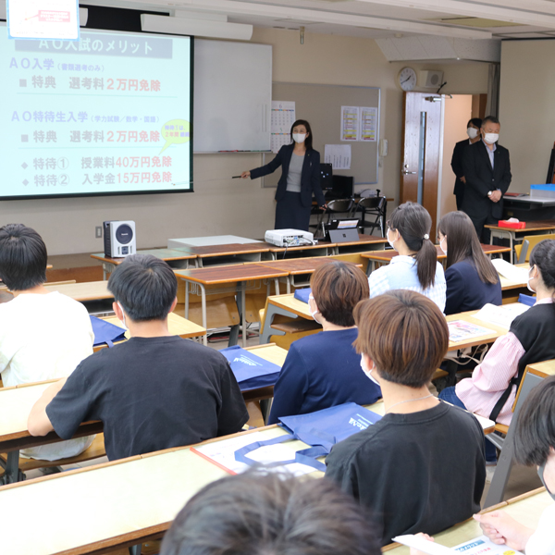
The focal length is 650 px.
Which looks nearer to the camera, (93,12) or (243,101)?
(93,12)

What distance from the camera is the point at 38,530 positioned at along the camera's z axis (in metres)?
1.39

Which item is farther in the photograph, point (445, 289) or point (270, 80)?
point (270, 80)

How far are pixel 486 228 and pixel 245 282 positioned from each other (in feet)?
11.7

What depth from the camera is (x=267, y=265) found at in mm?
4816

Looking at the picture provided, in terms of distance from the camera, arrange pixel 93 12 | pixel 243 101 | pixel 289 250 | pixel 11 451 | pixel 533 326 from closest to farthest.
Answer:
pixel 11 451 < pixel 533 326 < pixel 289 250 < pixel 93 12 < pixel 243 101

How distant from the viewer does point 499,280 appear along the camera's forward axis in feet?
12.2

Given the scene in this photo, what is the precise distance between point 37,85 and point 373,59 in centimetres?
483

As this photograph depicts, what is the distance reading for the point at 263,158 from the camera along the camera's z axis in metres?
8.38

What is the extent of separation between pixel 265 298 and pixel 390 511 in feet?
12.4

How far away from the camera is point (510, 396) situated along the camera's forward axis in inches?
102

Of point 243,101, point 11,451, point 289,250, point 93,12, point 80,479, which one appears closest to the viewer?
point 80,479

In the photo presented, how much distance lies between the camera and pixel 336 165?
9.06 m

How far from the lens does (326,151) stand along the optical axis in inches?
351

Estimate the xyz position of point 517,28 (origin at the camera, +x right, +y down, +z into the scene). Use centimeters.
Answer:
(300, -311, 809)

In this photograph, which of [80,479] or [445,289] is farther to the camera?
[445,289]

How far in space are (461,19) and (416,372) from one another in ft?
23.7

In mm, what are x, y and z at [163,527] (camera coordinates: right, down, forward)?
(-252, 551, 1426)

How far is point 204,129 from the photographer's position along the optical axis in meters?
7.75

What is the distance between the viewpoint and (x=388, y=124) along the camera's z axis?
9.54 m

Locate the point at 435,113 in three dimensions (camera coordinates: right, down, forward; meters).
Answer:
(2.41, -2.51, 9.89)

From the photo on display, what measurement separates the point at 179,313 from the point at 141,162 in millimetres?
2993

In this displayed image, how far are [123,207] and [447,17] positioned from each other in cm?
432
